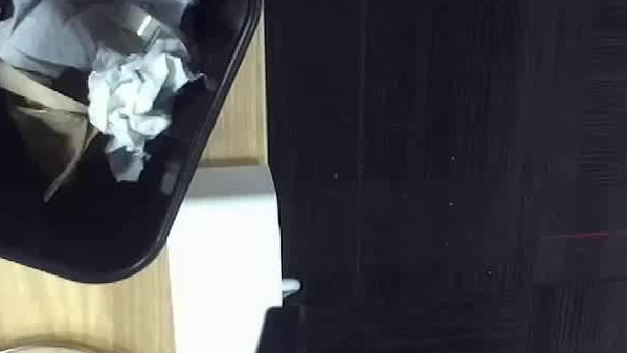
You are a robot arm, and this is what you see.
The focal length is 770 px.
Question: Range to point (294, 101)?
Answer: 128.8 centimeters

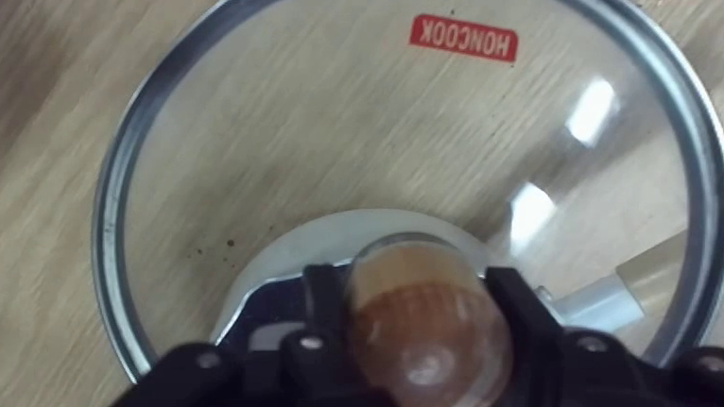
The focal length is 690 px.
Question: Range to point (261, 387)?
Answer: 11.8 centimeters

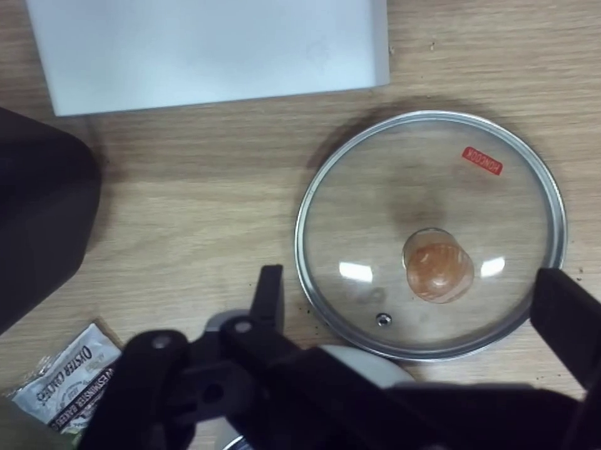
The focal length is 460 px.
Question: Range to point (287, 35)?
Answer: 22.0 centimeters

